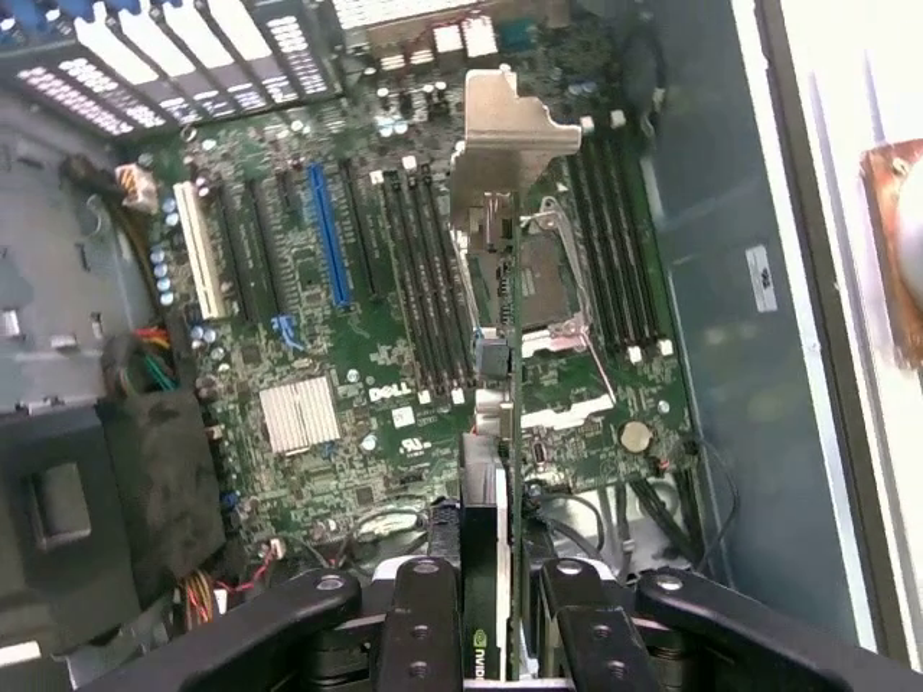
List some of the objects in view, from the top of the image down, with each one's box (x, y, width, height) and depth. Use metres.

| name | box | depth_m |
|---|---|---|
| green motherboard | [138, 25, 556, 519] | 0.367 |
| black RAM slot | [607, 131, 56, 209] | 0.367 |
| black RAM slot | [586, 136, 69, 207] | 0.366 |
| copper heatsink | [862, 140, 61, 226] | 0.390 |
| black RAM slot | [581, 141, 59, 205] | 0.368 |
| black RAM slot | [567, 156, 57, 191] | 0.369 |
| black RAM slot | [339, 160, 42, 140] | 0.363 |
| blue expansion slot | [306, 163, 46, 144] | 0.358 |
| black RAM slot | [421, 164, 53, 222] | 0.367 |
| black RAM slot | [387, 173, 64, 221] | 0.366 |
| black RAM slot | [408, 176, 59, 207] | 0.367 |
| black RAM slot | [244, 179, 50, 137] | 0.366 |
| black RAM slot | [378, 180, 58, 209] | 0.367 |
| black RAM slot | [215, 185, 45, 136] | 0.364 |
| silver heatsink | [260, 376, 80, 78] | 0.361 |

